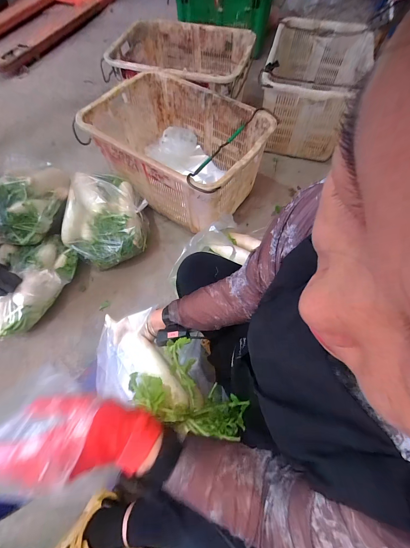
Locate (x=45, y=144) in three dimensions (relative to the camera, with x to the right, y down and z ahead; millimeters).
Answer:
(-845, -688, 1279)

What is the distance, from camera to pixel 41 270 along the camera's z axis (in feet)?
2.78

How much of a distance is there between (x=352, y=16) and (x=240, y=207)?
6.044 ft

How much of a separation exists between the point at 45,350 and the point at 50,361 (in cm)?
4.9

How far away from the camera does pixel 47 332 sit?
0.90 metres

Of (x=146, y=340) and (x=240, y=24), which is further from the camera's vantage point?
(x=240, y=24)

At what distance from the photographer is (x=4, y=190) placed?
820 mm

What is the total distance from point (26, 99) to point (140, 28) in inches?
33.76

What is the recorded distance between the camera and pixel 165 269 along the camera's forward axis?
3.471ft

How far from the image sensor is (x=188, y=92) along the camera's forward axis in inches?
39.86

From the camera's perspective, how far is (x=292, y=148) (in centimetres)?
123.3

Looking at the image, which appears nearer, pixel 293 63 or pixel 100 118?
pixel 100 118

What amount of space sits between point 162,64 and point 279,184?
0.98m

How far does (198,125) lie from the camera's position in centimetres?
114.3

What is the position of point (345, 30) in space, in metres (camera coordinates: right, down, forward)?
(0.675, -1.167, 1.129)

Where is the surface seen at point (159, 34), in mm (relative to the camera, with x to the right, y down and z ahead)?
(-227, -1193, 1190)

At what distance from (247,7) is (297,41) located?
1.432 ft

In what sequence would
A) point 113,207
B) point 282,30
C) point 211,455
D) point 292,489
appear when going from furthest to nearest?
1. point 282,30
2. point 113,207
3. point 211,455
4. point 292,489

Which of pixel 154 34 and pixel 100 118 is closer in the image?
pixel 100 118

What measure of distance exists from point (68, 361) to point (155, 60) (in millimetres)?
1596

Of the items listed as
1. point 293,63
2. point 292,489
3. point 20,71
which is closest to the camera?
point 292,489

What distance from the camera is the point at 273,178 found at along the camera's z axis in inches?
47.05

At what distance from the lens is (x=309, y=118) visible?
3.546ft
